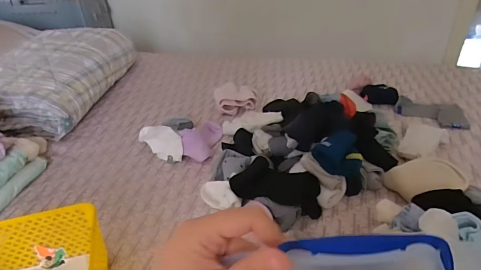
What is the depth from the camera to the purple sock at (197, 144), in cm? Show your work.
Opposite edges: (182, 147), (222, 134)
Real span parallel to the image plane ~ 10.0 cm
Apparent span = sqrt((222 - 182)**2 + (147 - 134)**2) = 42 px
Focal length ~ 350 px
Depth = focal length * real span / apparent span = 350 * 10.0 / 42 = 83.3 cm
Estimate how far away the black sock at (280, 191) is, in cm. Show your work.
Opposite edges: (229, 181), (321, 207)
Real span parallel to the image plane ~ 18.2 cm
Apparent span = sqrt((321 - 229)**2 + (207 - 181)**2) = 96 px
Depth = focal length * real span / apparent span = 350 * 18.2 / 96 = 66.4 cm
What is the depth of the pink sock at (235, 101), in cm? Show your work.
Opposite edges: (213, 98), (257, 98)
Real span parallel to the image plane ~ 12.0 cm
Apparent span = 257 - 213 = 44 px
Depth = focal length * real span / apparent span = 350 * 12.0 / 44 = 95.5 cm
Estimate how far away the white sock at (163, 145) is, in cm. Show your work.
Opposite edges: (143, 127), (181, 160)
Real span parallel to the image plane ~ 12.0 cm
Apparent span = sqrt((181 - 143)**2 + (160 - 127)**2) = 50 px
Depth = focal length * real span / apparent span = 350 * 12.0 / 50 = 84.0 cm
